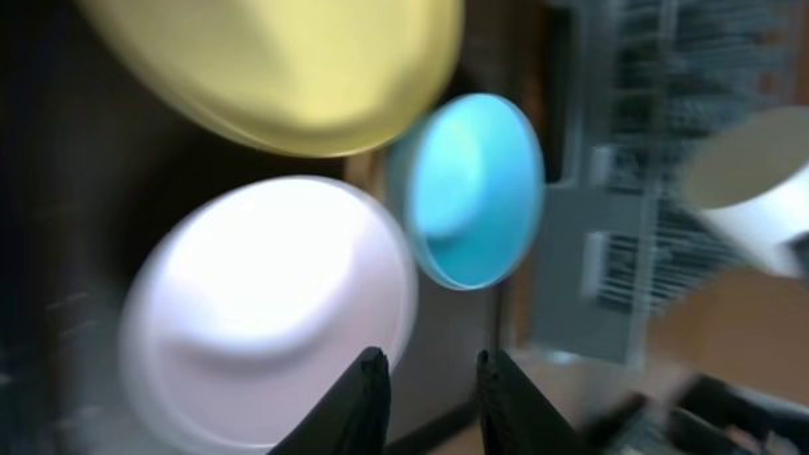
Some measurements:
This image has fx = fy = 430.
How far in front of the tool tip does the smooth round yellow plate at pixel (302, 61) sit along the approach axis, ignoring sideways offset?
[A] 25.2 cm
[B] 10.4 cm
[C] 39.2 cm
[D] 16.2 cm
D
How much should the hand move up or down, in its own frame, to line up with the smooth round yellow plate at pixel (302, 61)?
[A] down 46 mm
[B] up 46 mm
B
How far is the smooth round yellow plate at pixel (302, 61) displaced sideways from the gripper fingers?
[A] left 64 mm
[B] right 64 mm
A
